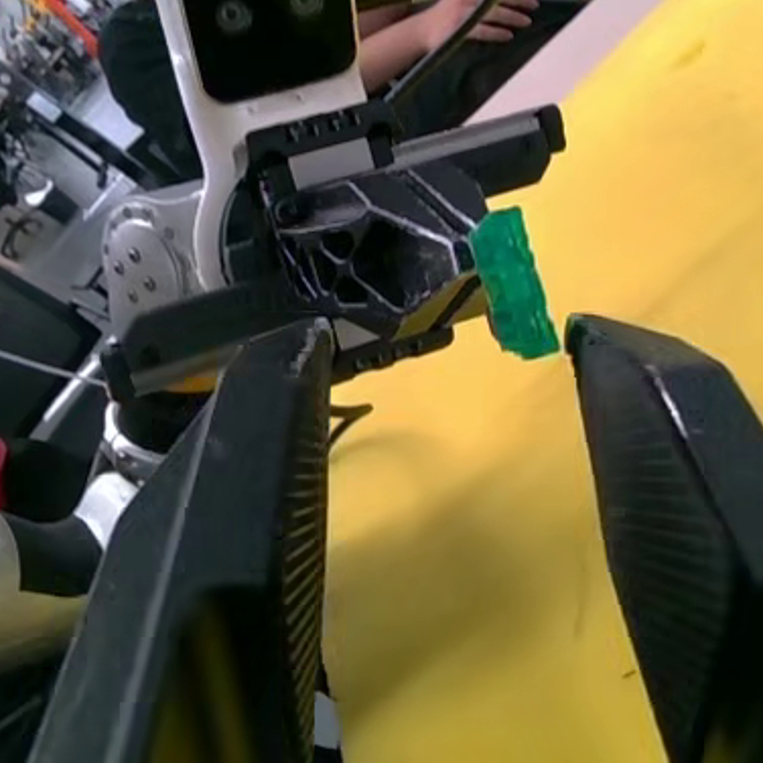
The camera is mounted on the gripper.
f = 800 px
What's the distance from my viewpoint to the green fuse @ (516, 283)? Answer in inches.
about 4.3 inches
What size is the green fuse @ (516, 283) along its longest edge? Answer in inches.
about 0.8 inches
